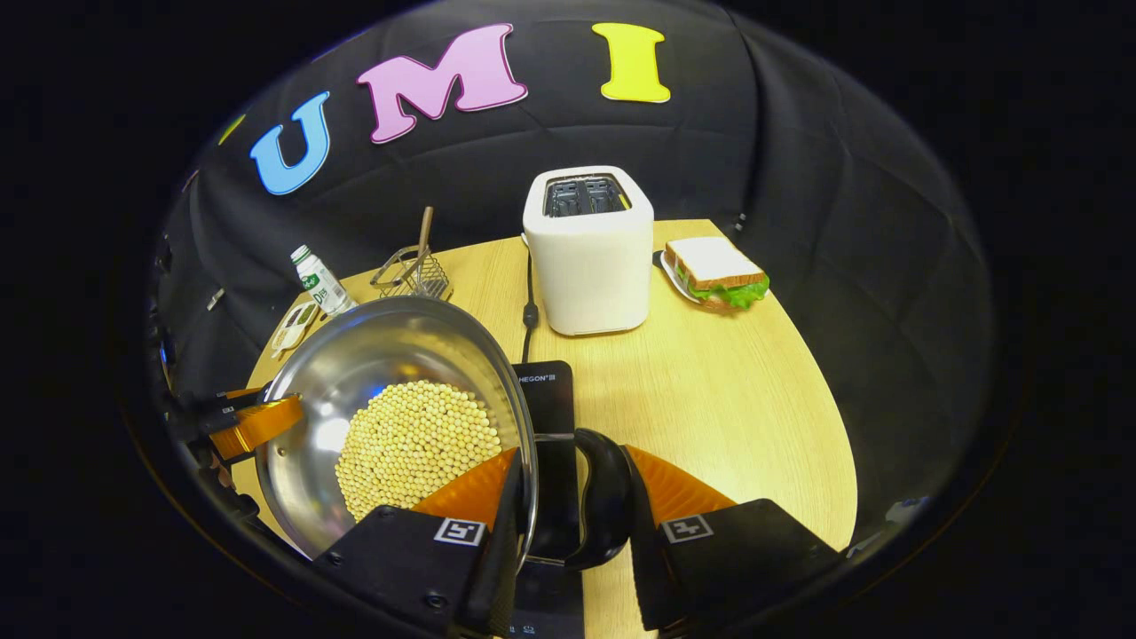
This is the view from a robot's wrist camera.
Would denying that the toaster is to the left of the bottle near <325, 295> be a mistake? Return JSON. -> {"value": "no"}
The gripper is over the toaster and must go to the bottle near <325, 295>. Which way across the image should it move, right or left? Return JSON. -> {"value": "left"}
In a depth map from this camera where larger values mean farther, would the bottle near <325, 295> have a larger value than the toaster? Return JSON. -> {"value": "yes"}
